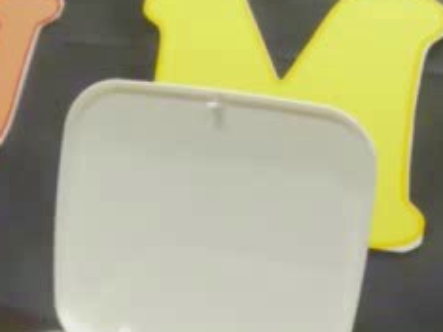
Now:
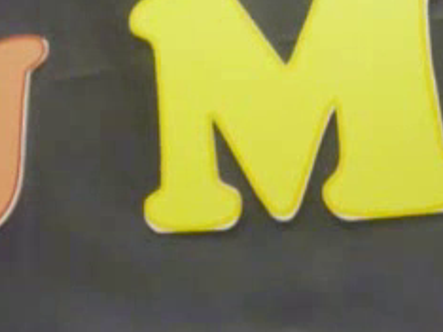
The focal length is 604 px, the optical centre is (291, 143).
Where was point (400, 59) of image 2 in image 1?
[386, 101]
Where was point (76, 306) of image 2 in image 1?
[30, 260]
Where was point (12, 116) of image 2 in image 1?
[14, 65]
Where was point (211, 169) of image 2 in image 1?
hidden
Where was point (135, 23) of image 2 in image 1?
[149, 6]
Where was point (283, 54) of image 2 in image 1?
[279, 69]
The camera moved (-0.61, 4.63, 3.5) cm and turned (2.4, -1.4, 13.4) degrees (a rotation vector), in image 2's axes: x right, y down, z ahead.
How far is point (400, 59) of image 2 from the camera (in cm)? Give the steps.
In image 1: (386, 101)
Lens distortion: too large to triangulate
Estimated depth ≈ 58.8 cm
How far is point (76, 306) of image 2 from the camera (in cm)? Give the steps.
In image 1: (30, 260)
Lens distortion: too large to triangulate
Estimated depth ≈ 65.1 cm
